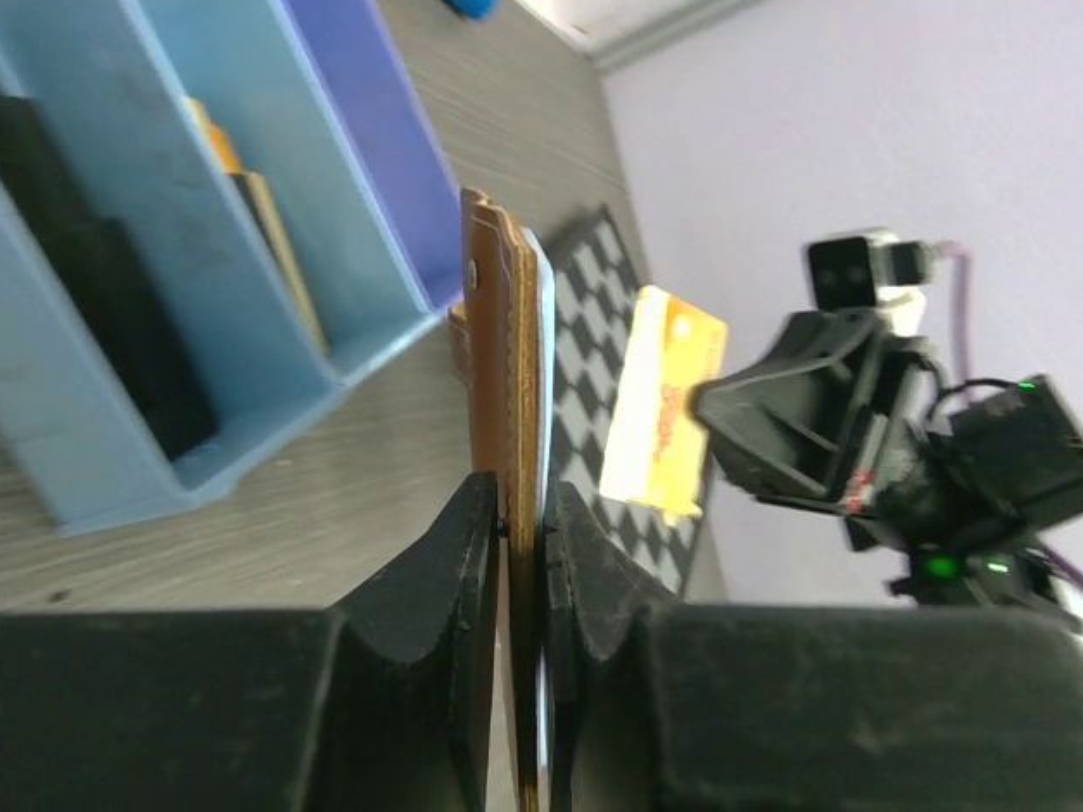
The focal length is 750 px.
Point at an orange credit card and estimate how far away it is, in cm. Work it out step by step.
Position in the image: (677, 336)
Opposite edges: (648, 506), (686, 302)
Size in the image = √((686 - 648)² + (506 - 302)²) = 208 px
Physical size ≈ 8.7 cm
Distance = focal length × physical size / size in the image = 750 × 8.7 / 208 = 31.4 cm
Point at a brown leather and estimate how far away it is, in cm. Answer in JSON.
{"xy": [500, 260], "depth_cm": 11.5}
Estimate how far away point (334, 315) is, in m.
0.35
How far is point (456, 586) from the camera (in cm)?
8.9
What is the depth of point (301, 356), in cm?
26.5
